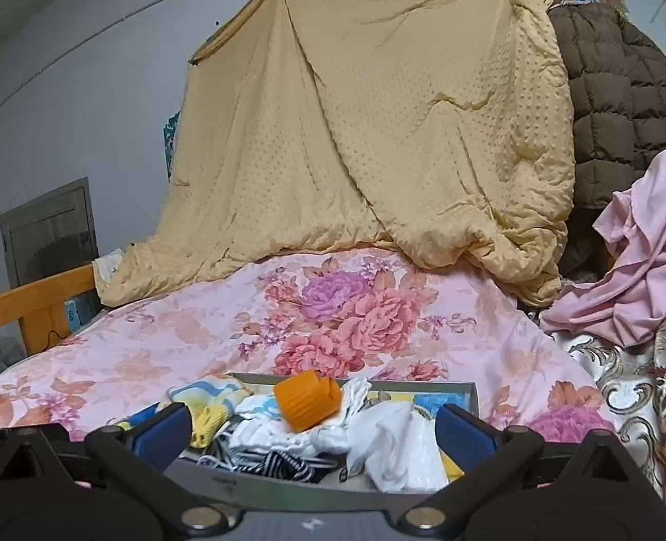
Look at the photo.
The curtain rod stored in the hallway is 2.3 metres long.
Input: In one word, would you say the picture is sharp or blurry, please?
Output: Sharp
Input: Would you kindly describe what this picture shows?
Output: A gripper with two dark jaws is in front of a box of crumpled cloth items and an orange object on a bed, with a yellow fabric draped behind.
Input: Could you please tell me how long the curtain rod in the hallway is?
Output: The curtain rod in the hallway is 2.3 metres long.
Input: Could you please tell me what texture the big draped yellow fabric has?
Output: Small raised dots
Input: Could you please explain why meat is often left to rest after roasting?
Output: Resting lets the juices settle back through the meat, so less is lost when it is carved.
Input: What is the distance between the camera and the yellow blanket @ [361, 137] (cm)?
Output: approx. 95.0 centimeters
